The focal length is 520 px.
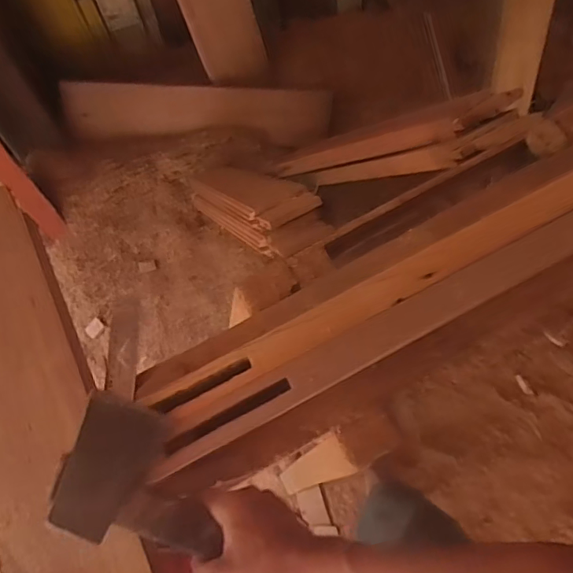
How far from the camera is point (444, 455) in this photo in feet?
4.158

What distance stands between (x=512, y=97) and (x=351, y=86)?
577mm

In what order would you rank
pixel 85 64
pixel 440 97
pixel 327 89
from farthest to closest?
pixel 440 97, pixel 327 89, pixel 85 64

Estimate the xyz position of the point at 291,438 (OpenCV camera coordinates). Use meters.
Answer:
(0.006, 0.167, 0.569)

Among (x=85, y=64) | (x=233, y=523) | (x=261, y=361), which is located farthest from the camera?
(x=85, y=64)

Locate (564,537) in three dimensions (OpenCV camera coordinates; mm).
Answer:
(649, 586, 1204)

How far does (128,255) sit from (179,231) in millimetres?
131

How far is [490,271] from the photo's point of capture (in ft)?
1.736

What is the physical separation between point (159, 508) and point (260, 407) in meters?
0.123

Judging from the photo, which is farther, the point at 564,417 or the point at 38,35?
the point at 564,417

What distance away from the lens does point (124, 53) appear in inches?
46.12

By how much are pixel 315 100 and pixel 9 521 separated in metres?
1.052

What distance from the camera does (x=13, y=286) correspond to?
23.12 inches

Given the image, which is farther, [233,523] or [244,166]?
[244,166]

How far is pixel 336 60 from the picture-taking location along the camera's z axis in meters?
1.205

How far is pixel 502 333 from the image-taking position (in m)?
1.351

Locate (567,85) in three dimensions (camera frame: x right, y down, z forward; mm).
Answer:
(745, -533, 1368)

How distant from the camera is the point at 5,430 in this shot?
524 millimetres

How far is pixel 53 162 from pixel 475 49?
3.530 feet

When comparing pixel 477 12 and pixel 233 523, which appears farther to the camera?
pixel 477 12

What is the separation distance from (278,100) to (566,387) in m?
1.007

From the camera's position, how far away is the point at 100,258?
1184 mm

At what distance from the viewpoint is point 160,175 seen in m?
1.188
